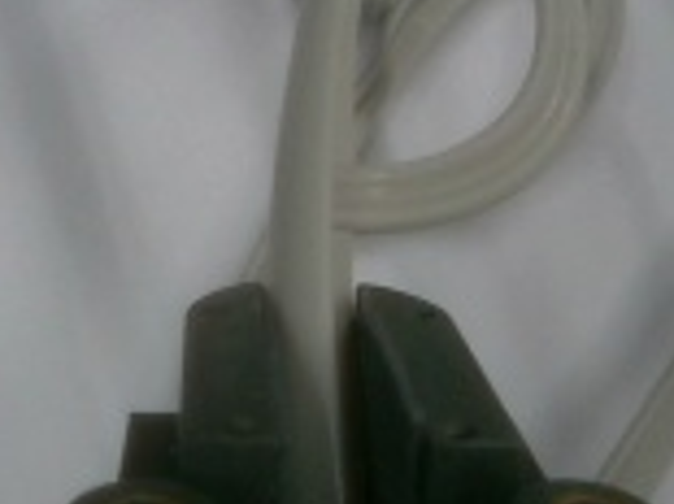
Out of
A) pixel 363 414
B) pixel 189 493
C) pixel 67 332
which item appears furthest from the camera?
pixel 67 332

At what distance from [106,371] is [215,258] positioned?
3.6cm

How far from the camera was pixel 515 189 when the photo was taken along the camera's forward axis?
9.10 inches

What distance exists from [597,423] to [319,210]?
0.13m

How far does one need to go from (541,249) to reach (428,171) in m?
0.03

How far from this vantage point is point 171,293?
212 millimetres

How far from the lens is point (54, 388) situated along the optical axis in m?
0.20

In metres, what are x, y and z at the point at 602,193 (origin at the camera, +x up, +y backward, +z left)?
(0.014, -0.240, -0.063)

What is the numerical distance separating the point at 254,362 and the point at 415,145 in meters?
0.16

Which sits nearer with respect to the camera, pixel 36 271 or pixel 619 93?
pixel 36 271

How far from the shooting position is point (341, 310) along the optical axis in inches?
3.97

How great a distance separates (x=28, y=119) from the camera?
0.22 meters

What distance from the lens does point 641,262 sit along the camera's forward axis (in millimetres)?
233

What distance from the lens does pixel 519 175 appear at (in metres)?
0.23

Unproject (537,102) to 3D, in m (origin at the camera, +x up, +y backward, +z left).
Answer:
(0.036, -0.237, -0.047)

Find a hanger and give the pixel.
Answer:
(302, 189)

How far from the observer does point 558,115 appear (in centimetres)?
23.7

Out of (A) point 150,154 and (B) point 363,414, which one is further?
(A) point 150,154
